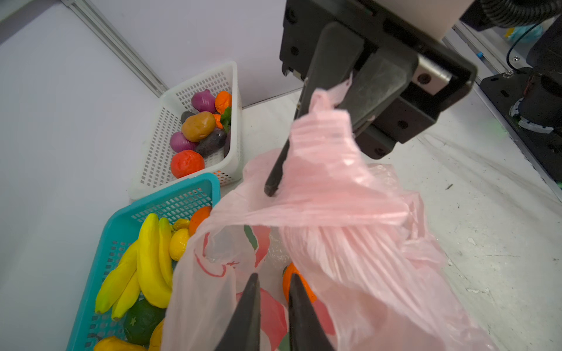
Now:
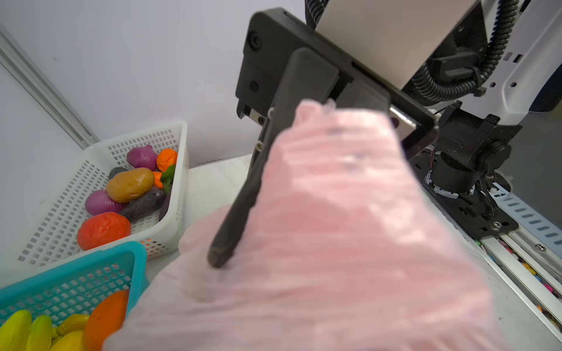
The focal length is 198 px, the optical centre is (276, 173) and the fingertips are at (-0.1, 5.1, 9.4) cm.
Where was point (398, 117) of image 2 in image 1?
[430, 72]
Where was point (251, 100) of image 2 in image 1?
[293, 63]
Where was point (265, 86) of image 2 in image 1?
[304, 50]
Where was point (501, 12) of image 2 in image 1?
out of view
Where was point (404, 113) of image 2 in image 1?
[439, 67]
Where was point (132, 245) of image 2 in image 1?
[208, 175]
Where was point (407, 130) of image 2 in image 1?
[439, 85]
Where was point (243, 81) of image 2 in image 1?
[285, 46]
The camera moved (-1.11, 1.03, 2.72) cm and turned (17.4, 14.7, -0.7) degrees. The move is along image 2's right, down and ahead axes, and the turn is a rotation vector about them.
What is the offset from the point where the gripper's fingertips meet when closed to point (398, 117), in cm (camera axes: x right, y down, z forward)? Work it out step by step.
Match in image 1: (430, 72)
Lens distortion: small
Without the rotation = (430, 72) rotated by (-17.4, -14.7, 0.7) degrees = (352, 149)
Disparity in x = 352 − 398 = -46 px
Pixels from centre = 352 − 276 = 76 px
Depth = (focal length × move right − pixels from centre × move ahead) / disparity = (198 × (-1.11) − 76 × 2.72) / (-46) = (-219.78 − 206.72) / (-46) = -426.5 / (-46) = 9.3 cm
Right of the camera ≈ 5.7 cm
Down from the camera ≈ -2.4 cm
From the fingertips = (right, down, depth) − fingertips = (5.7, -2.4, 9.3) − (-0.1, 5.1, 9.4) = (5.8, -7.5, -0.1) cm
If I closed now, would that point be between the fingertips? no
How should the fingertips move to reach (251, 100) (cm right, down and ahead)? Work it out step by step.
Match in image 1: (293, 63)
Lens distortion: small, but non-square pixels can throw off triangulation
Depth ≈ 11.5 cm
Right of the camera ≈ -1.4 cm
Down from the camera ≈ -4.0 cm
From the fingertips = (right, down, depth) − fingertips = (-1.4, -4.0, 11.5) − (-0.1, 5.1, 9.4) = (-1.3, -9.1, 2.1) cm
If I closed now, would that point be between the fingertips? no
